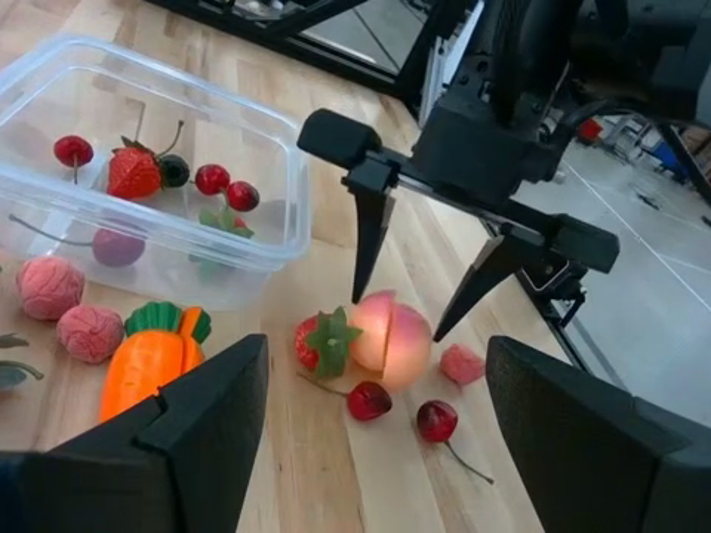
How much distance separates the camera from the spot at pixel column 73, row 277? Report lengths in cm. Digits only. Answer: 23
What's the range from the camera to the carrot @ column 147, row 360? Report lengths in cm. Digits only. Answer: 19
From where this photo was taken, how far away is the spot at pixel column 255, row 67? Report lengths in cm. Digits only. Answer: 59
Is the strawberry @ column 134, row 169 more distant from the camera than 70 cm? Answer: No
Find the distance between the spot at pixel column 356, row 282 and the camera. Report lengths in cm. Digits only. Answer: 29
